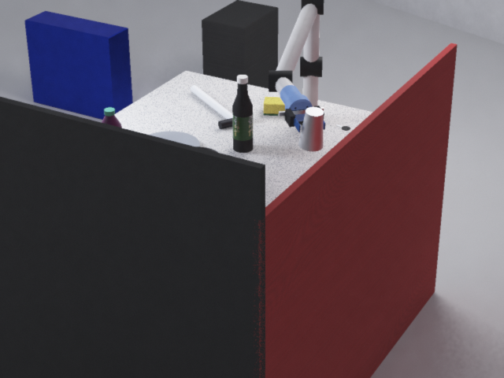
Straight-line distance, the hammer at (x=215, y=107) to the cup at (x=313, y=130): 67 centimeters.
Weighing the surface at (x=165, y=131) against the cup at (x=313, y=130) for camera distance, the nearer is the cup at (x=313, y=130).
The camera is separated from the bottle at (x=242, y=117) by 315 centimeters.
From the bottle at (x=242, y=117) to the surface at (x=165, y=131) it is 28 centimeters.
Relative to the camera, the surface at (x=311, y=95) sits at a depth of 333 centimeters.
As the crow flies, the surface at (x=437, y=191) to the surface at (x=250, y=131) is 65 centimeters.
